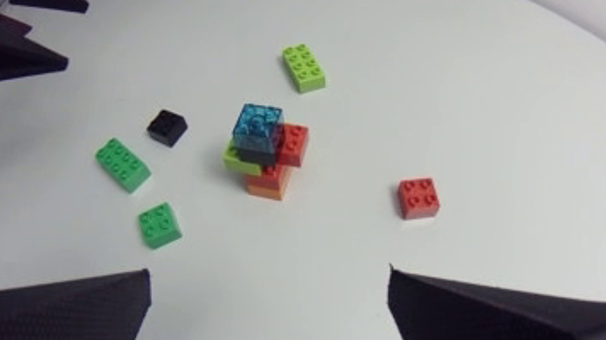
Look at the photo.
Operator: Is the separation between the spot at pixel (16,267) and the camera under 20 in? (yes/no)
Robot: yes
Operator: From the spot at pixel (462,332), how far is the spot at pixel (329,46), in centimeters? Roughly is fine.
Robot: ~45 cm
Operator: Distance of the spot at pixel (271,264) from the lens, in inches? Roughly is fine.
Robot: Its depth is about 13 in.
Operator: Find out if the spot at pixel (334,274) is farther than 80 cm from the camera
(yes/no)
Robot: no
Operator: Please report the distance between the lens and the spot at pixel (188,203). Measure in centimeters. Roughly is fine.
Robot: Depth: 37 cm.
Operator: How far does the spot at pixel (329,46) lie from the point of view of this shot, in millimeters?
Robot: 483 mm, roughly.
